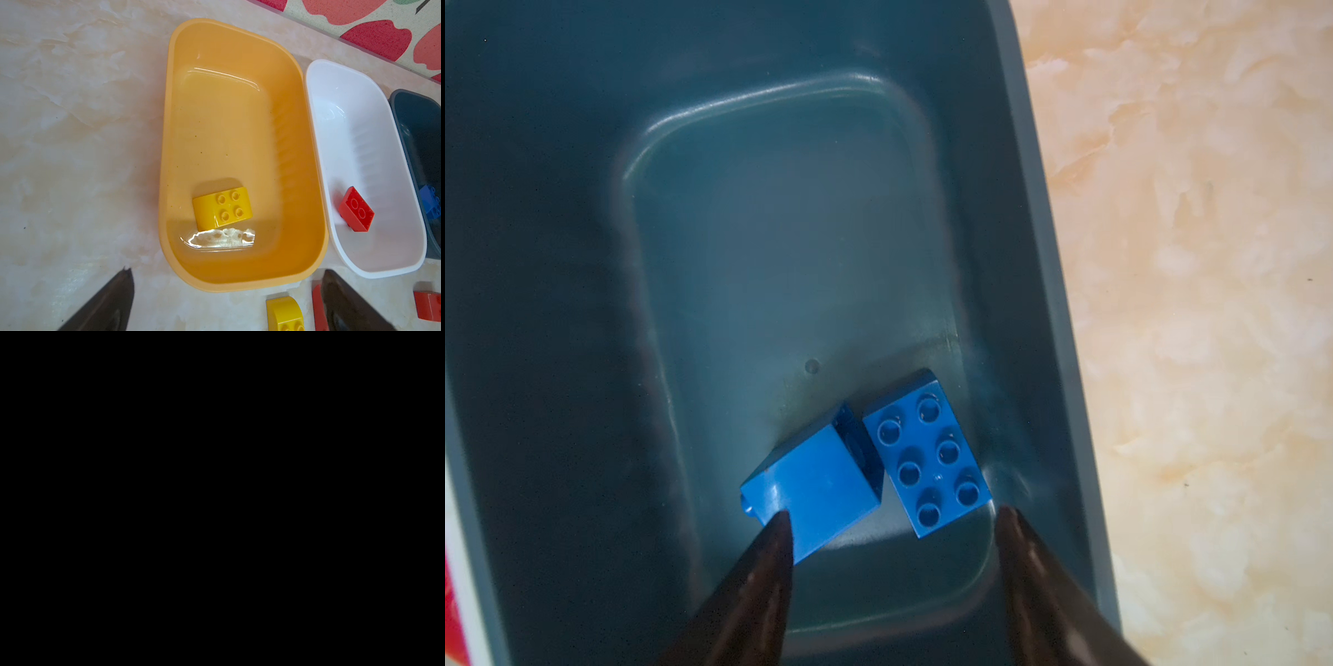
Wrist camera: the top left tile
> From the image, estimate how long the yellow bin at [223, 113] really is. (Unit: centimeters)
roughly 24.5 centimeters
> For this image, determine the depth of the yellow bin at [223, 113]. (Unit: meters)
roughly 0.287 meters
